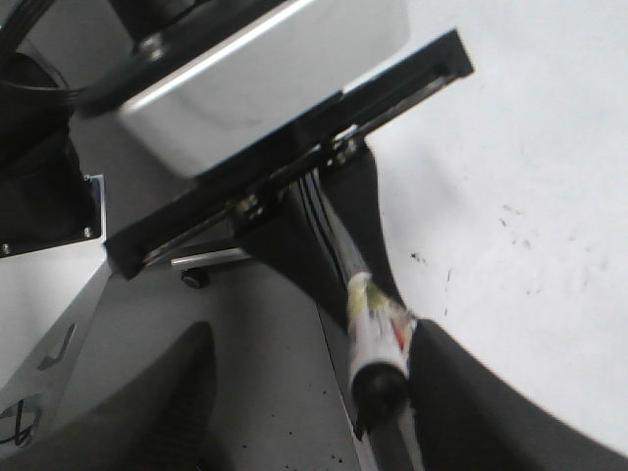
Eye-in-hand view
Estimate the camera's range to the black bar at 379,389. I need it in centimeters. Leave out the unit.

12.0

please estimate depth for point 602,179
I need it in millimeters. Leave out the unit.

236

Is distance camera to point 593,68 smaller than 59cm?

yep

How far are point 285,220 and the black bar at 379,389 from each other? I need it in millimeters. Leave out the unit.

82

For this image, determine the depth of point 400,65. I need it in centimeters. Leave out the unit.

18.1

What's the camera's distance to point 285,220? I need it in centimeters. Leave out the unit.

18.4

